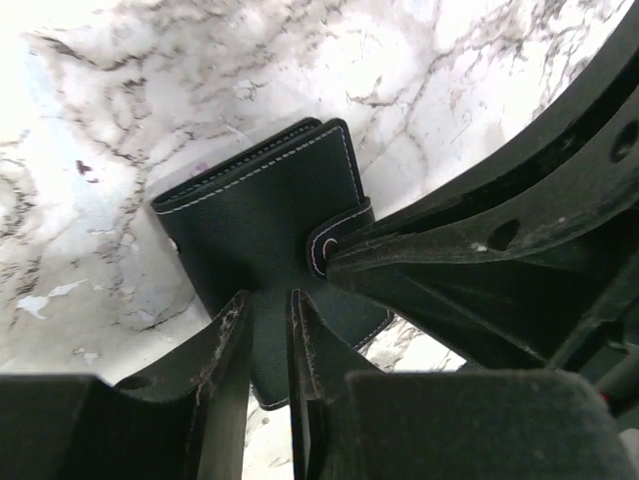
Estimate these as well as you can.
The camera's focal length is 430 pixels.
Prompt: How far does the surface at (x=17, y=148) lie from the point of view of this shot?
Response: 0.118 metres

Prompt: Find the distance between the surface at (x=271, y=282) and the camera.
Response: 0.166 metres

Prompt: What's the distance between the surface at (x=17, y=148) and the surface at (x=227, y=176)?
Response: 0.063 metres

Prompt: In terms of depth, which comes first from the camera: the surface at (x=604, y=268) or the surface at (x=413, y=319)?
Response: The surface at (x=604, y=268)

